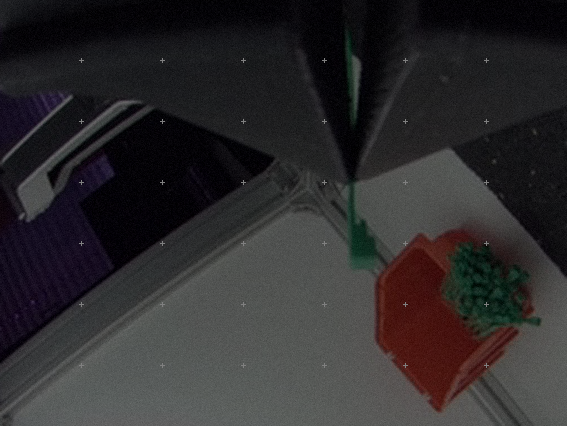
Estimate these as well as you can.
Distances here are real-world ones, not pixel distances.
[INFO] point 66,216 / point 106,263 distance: 0.45 metres.
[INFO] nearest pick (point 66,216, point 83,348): Point 83,348.
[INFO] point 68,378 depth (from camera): 0.80 metres.
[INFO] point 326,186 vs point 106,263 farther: Point 106,263.
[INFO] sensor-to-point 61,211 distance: 2.94 metres.
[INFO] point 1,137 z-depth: 3.22 metres.
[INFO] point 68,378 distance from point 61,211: 2.37 metres.
